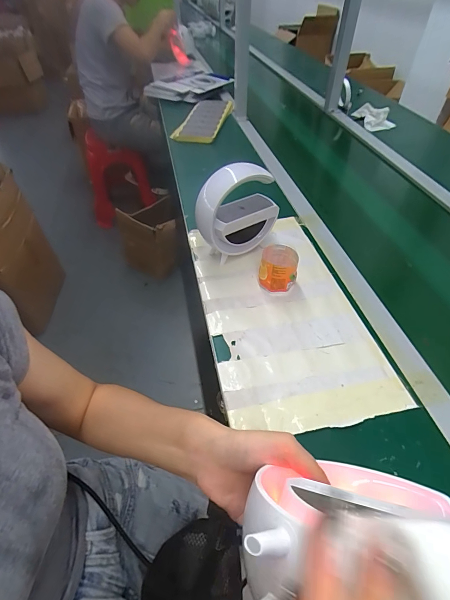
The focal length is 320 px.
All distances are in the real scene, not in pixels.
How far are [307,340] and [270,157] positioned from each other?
0.658 meters

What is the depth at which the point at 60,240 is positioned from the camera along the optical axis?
2002 mm

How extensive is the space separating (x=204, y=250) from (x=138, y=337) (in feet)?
3.236

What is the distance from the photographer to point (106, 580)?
36.6 centimetres

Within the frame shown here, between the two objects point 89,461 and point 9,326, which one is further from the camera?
point 89,461

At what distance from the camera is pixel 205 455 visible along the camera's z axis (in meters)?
0.267

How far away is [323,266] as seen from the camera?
595 mm

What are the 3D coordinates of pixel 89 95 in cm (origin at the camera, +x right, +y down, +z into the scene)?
(-64.7, -97.3, 152.7)

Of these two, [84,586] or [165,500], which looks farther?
[165,500]

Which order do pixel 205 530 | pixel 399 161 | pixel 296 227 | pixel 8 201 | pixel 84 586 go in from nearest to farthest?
1. pixel 84 586
2. pixel 205 530
3. pixel 296 227
4. pixel 399 161
5. pixel 8 201

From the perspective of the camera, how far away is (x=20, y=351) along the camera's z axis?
0.286 meters

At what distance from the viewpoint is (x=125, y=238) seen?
1595 millimetres

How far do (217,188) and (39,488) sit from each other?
46.2cm

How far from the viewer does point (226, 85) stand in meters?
1.261

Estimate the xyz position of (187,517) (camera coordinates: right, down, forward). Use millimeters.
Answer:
(-53, 307, 452)

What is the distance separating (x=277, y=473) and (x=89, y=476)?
0.334 metres

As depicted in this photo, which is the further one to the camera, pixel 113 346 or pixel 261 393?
pixel 113 346

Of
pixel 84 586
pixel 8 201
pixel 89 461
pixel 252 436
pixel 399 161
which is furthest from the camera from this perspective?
pixel 8 201

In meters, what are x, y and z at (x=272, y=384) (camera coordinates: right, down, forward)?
(0.064, 0.114, 0.431)

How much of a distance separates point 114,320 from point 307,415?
132.6cm

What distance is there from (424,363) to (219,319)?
30.2cm

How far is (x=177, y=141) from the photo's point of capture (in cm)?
102.5

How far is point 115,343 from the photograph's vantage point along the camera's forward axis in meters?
1.513
